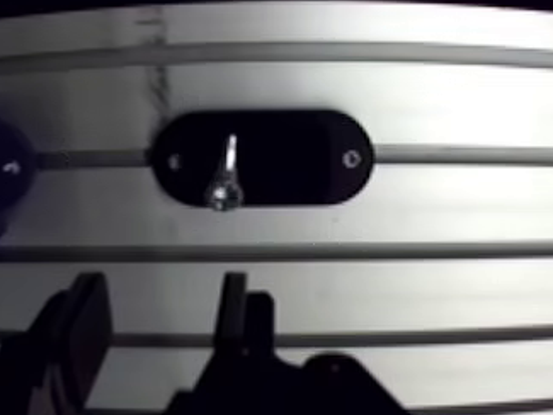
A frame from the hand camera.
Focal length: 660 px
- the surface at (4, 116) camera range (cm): 30.9
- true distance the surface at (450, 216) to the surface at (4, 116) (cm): 23.2
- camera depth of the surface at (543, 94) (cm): 30.3
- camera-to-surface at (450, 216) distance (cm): 32.2
